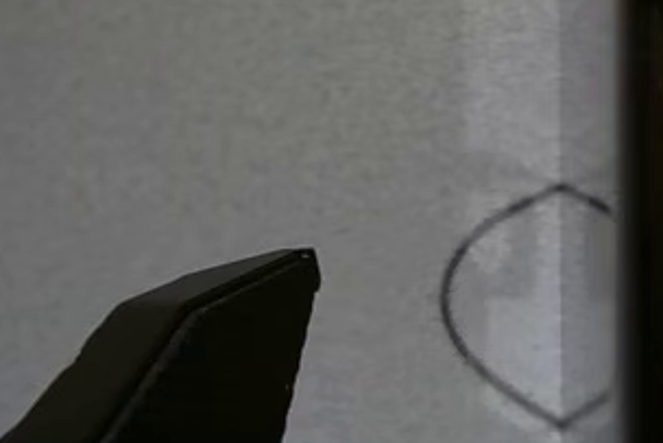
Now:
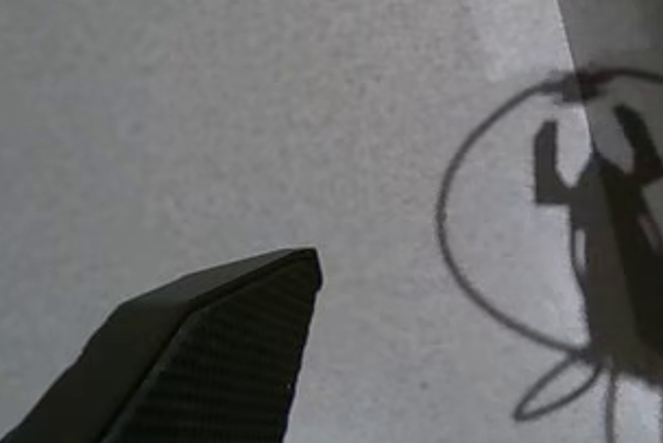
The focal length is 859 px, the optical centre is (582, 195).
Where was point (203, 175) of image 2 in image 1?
[133, 152]
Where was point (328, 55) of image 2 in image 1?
[298, 52]
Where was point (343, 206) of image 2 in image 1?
[271, 221]
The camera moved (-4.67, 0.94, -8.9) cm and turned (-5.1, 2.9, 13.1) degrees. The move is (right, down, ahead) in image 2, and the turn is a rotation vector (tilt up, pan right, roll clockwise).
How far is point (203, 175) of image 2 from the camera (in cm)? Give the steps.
Match in image 1: (133, 152)
Lens distortion: small
Corrected for the turn = (133, 152) rotated by (5.1, -2.9, -13.1) degrees = (68, 185)
Shift in x = 68 - 203 = -135 px
Pixels from centre = 68 - 582 = -514 px
Depth = (focal length * move right - pixels from centre * move ahead) / shift = (859 * (-4.67) - (-514) * (-8.9)) / (-135) = (-4011.53 - 4574.6) / (-135) = -8586.13 / (-135) = 63.6 cm
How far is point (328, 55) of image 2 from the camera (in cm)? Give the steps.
Match in image 1: (298, 52)
Lens distortion: small
Corrected for the turn = (298, 52) rotated by (5.1, -2.9, -13.1) degrees = (209, 45)
Shift in x = 209 - 328 = -119 px
Pixels from centre = 209 - 582 = -373 px
Depth = (focal length * move right - pixels from centre * move ahead) / shift = (859 * (-4.67) - (-373) * (-8.9)) / (-119) = (-4011.53 - 3319.7) / (-119) = -7331.23 / (-119) = 61.6 cm
